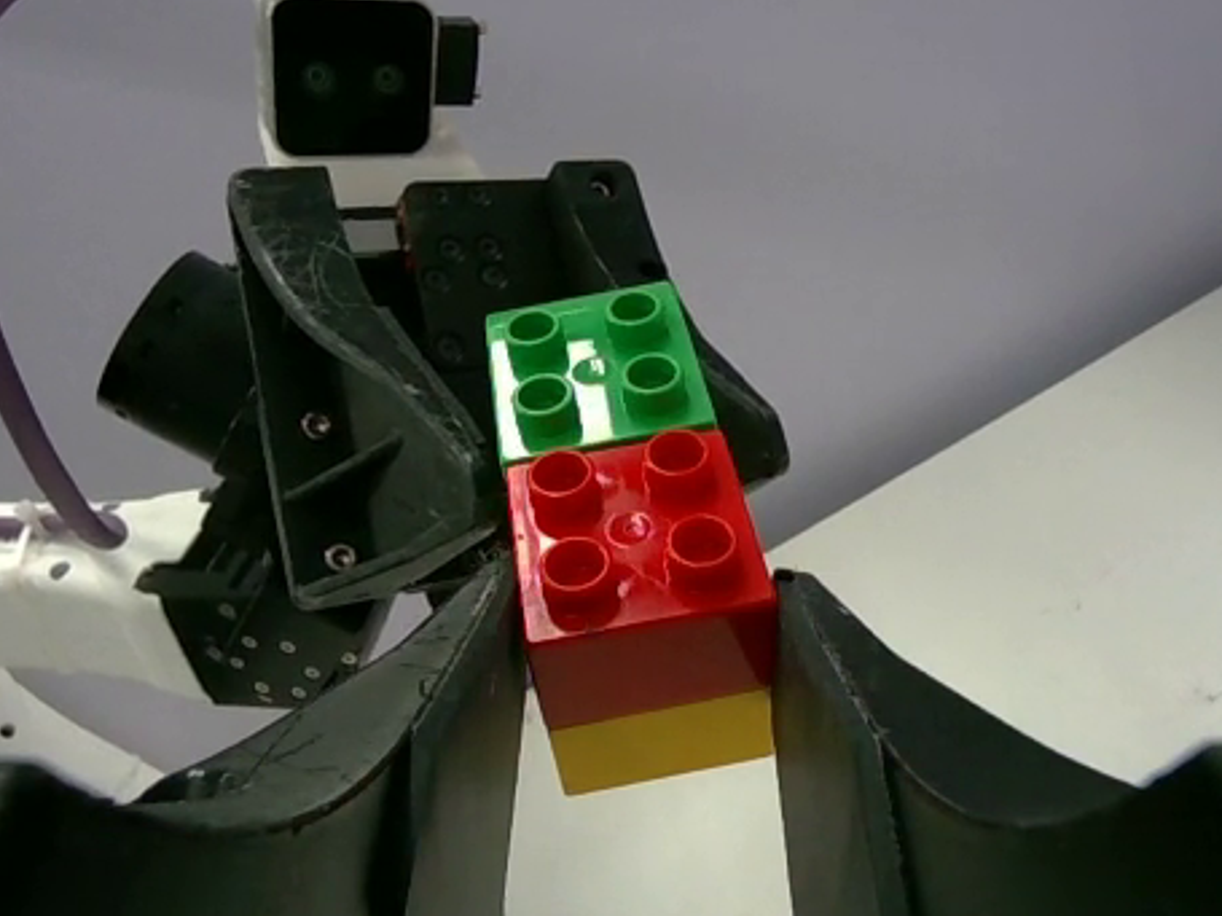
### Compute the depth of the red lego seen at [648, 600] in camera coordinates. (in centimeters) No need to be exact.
13 centimeters

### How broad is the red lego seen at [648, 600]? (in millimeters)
30 millimeters

